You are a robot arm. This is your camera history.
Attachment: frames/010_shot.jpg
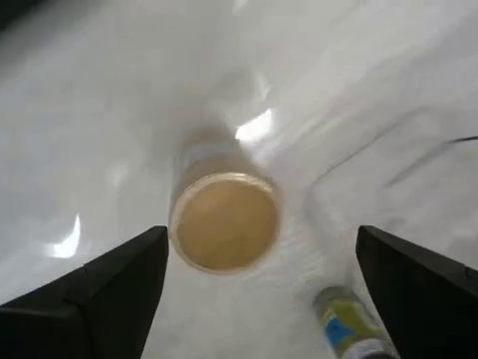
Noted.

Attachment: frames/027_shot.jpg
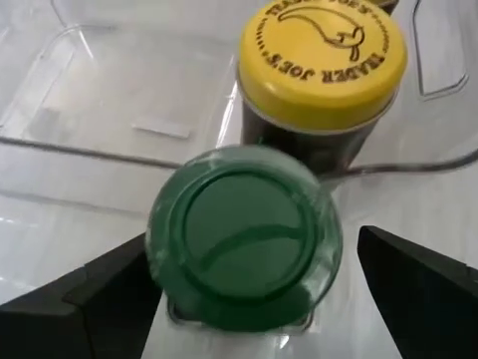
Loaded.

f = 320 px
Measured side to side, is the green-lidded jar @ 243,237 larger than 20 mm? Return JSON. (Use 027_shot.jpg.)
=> {"answer": true}
